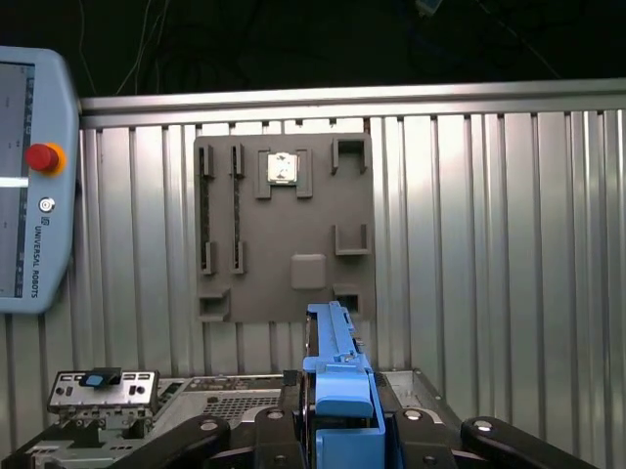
Side to side, the width of the grey fixture plate at x=284, y=235 is about 195 mm.
Along the camera's viewing axis, the grey fixture plate at x=284, y=235 is 450 mm out.
Comparing how far the rail at x=335, y=343 and the pendant at x=29, y=186 are from the camera, the farther is the pendant.
The distance of the rail at x=335, y=343 from the grey fixture plate at x=284, y=235 is about 285 mm.
